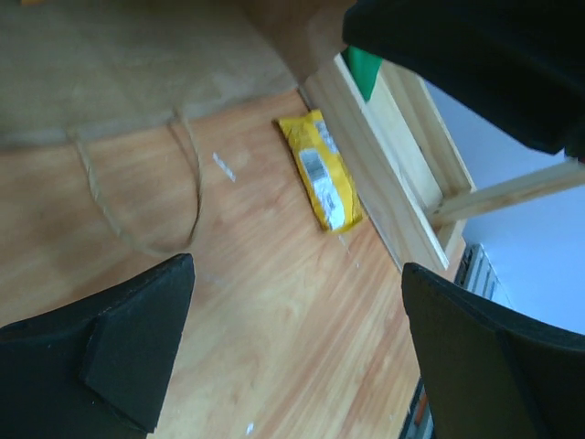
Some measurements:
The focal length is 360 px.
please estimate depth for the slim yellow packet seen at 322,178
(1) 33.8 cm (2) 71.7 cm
(1) 33.8 cm
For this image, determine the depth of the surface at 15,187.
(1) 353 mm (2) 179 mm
(2) 179 mm
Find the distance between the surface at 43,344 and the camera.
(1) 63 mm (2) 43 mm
(1) 63 mm
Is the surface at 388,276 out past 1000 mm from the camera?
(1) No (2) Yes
(1) No
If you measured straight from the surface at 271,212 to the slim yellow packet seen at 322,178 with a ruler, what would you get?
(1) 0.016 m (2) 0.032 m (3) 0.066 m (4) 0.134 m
(3) 0.066 m
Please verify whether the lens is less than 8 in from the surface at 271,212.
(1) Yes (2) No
(2) No
